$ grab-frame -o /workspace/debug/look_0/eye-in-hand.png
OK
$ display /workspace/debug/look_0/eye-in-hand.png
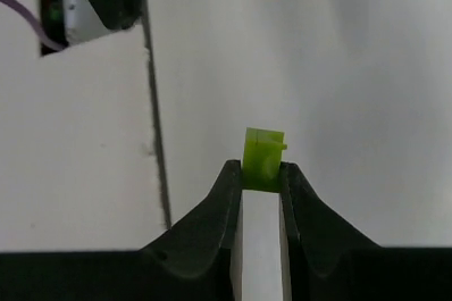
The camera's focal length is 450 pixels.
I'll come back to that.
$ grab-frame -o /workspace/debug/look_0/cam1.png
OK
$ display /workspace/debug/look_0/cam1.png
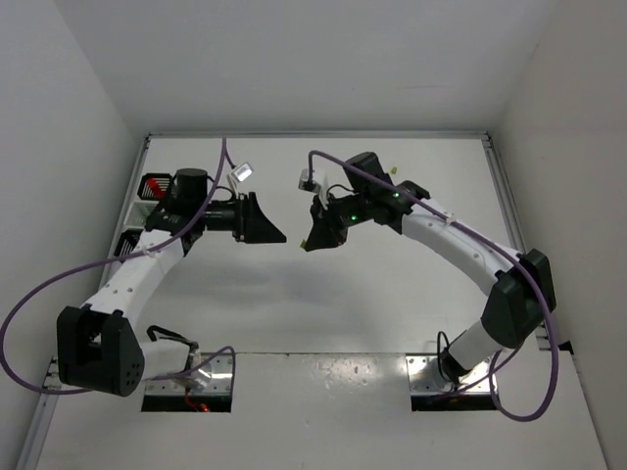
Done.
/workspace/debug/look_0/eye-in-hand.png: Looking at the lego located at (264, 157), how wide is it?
1.2 cm
